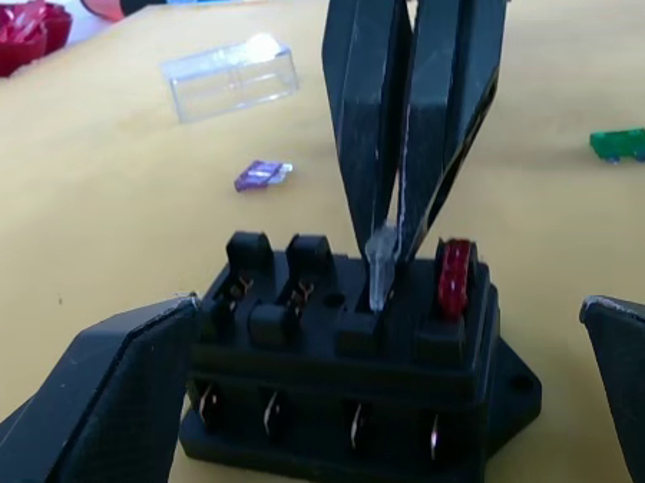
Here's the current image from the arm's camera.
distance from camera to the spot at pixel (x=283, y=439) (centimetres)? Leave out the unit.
11.9

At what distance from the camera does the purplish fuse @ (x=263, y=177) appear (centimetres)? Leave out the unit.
22.7

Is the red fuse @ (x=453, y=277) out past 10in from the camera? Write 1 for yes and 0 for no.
0

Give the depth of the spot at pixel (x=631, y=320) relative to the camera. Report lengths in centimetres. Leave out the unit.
8.4

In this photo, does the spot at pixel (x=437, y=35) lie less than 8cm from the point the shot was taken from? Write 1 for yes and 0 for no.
0

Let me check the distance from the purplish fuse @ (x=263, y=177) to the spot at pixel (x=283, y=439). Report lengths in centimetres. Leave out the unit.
12.9

